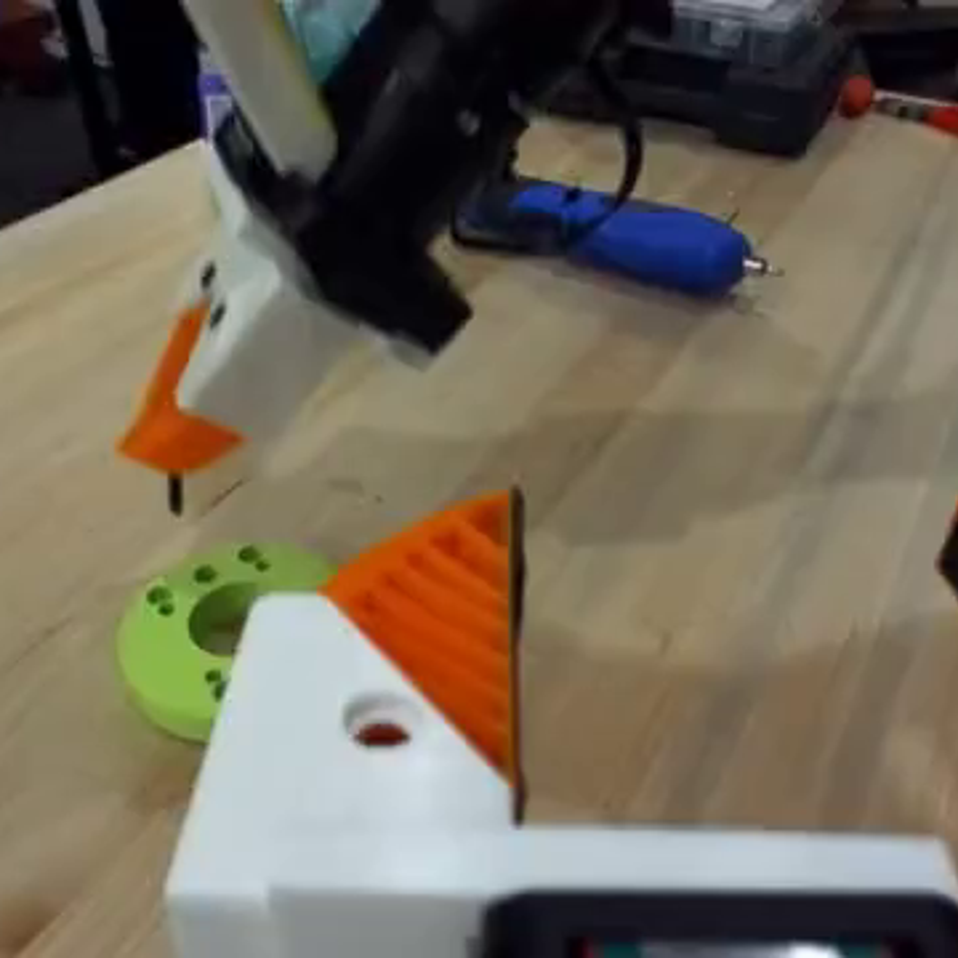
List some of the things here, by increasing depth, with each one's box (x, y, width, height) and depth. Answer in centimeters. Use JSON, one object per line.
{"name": "green plastic ring", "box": [117, 543, 216, 199], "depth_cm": 35.7}
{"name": "blue electric screwdriver", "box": [455, 181, 319, 117], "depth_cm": 57.9}
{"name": "black tool case", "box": [548, 0, 306, 157], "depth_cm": 74.0}

